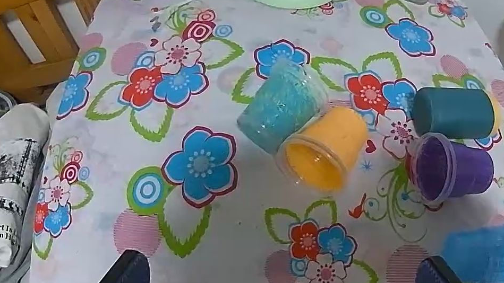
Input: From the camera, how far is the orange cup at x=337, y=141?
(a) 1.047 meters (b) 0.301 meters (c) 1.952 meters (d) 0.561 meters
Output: b
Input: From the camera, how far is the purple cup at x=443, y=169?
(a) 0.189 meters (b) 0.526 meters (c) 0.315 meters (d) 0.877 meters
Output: c
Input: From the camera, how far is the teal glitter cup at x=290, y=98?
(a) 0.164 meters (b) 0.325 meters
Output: b
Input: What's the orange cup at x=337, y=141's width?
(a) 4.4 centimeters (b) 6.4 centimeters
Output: b
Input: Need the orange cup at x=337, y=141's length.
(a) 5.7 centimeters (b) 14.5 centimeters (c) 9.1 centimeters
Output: c
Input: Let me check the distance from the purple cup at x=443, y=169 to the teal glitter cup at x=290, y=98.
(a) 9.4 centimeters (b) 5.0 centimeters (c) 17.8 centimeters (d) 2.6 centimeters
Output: c
